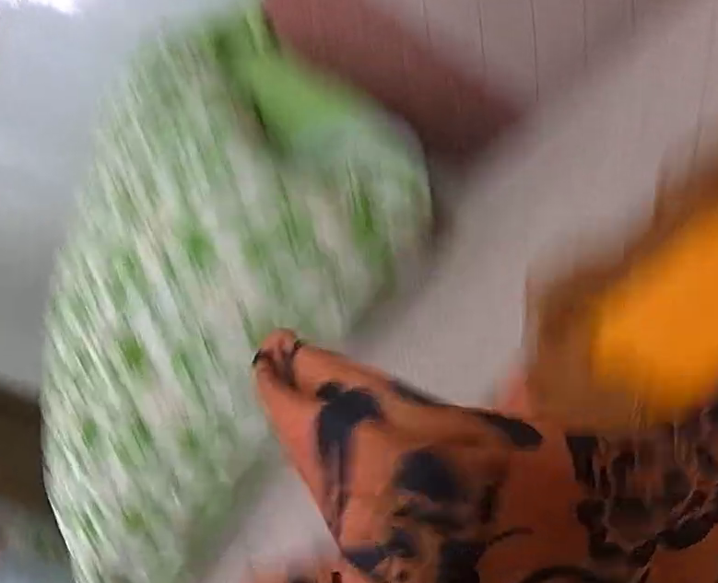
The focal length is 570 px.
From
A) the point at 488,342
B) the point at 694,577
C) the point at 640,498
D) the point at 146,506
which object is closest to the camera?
the point at 694,577

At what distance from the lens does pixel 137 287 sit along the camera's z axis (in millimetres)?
372

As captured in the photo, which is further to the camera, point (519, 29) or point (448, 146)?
point (448, 146)

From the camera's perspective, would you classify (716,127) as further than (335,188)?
No

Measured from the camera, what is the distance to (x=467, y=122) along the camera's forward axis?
15.29 inches

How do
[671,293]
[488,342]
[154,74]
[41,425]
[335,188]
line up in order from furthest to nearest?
1. [41,425]
2. [154,74]
3. [335,188]
4. [488,342]
5. [671,293]

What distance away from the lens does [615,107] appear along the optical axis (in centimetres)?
29.8

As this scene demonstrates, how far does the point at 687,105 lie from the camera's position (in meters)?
0.249

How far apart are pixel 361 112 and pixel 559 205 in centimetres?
16.7

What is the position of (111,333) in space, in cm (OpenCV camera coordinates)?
(-18.1, 2.4, 38.9)

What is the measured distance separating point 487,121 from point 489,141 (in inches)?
0.63

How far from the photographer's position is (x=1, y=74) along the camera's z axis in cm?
63.0

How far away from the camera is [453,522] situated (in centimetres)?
8.9

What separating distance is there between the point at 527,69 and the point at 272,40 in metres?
0.222

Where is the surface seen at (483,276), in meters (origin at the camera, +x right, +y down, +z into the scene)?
(0.072, -0.010, 0.328)

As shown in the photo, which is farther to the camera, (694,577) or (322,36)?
(322,36)

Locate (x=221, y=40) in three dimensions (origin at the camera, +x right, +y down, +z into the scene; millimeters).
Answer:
(-134, -260, 521)

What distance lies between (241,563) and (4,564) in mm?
651

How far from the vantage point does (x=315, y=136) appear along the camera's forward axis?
37.3cm

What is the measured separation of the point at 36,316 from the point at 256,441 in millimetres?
785

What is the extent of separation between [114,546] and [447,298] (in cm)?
33.1

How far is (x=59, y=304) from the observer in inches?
18.83

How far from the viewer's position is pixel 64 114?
2.265 ft
